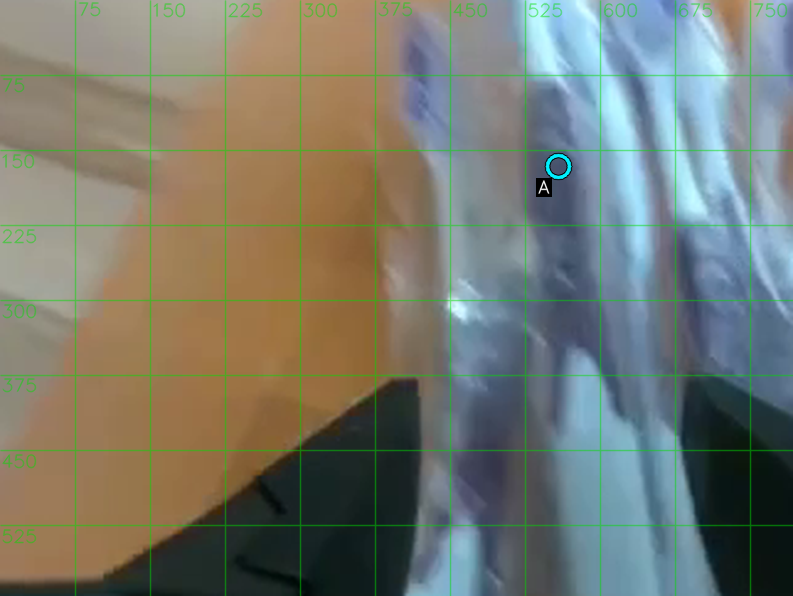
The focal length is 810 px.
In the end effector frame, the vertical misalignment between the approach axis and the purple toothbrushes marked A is 2.7 cm up.
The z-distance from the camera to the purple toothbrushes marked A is 13.0 cm.
